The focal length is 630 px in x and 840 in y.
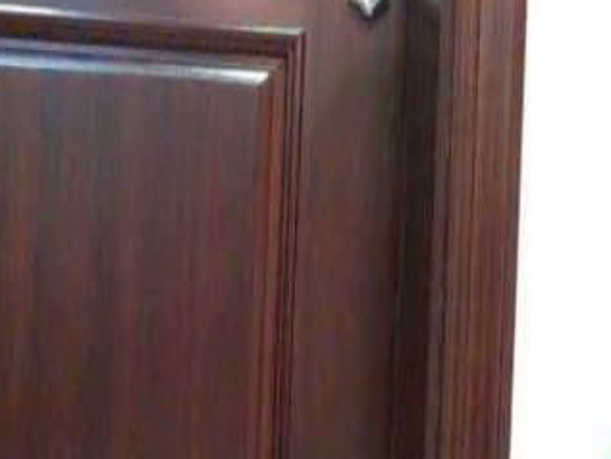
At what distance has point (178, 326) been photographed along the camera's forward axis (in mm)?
671

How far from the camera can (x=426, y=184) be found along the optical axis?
2.150 ft

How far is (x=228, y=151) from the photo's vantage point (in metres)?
0.69

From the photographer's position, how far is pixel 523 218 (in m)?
0.64

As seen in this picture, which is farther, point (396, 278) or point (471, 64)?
point (396, 278)

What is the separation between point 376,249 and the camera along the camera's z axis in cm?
71.4

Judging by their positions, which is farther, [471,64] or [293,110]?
[293,110]

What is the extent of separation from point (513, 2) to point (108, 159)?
16.53 inches

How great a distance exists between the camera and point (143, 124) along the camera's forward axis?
680 mm

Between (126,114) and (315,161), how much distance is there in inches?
8.31

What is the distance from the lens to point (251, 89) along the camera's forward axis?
704 mm

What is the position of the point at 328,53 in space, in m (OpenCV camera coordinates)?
(0.023, -0.146, 0.721)

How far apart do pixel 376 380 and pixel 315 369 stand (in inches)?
2.75

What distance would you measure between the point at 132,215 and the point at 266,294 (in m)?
0.16

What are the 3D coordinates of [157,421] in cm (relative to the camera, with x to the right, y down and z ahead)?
(-16.3, 15.7, 66.0)

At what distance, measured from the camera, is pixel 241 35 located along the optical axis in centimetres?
70.6

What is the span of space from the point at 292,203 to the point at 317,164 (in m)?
0.04

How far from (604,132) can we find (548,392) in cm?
19.9

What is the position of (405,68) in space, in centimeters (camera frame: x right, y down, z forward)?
(10.7, -13.1, 72.4)

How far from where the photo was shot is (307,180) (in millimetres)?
706

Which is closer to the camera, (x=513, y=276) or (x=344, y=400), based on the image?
(x=513, y=276)
